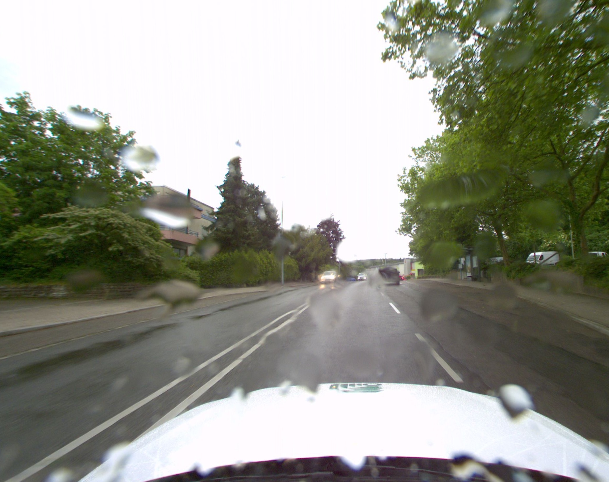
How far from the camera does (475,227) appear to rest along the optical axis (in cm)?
2846

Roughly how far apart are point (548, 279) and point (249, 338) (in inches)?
612

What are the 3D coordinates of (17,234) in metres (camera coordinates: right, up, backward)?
(-12.72, 0.21, -16.64)

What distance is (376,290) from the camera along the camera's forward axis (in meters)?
19.2

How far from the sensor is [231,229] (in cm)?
2943

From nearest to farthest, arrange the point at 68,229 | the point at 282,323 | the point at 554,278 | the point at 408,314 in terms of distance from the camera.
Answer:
the point at 282,323 < the point at 408,314 < the point at 554,278 < the point at 68,229

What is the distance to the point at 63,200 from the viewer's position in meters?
17.9

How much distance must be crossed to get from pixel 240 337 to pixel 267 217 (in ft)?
120

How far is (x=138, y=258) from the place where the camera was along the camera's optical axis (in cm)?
1676

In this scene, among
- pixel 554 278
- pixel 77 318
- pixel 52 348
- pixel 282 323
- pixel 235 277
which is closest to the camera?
pixel 52 348

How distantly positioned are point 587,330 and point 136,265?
18.5 m

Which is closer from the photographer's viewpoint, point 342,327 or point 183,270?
point 342,327

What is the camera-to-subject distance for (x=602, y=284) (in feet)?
32.9

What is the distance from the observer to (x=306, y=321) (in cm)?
859

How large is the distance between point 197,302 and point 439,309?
32.9 ft

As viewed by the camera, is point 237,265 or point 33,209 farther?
point 237,265

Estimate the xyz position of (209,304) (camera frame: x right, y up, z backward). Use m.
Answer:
(-3.83, -2.62, -13.86)

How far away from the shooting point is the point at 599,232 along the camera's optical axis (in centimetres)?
3833

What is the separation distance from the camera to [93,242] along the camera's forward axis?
17709mm

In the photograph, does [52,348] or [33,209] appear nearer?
[52,348]

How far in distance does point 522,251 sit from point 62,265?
188 feet

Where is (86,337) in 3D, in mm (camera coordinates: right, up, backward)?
(-4631, -2097, -7600)

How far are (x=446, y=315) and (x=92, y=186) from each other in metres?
19.3
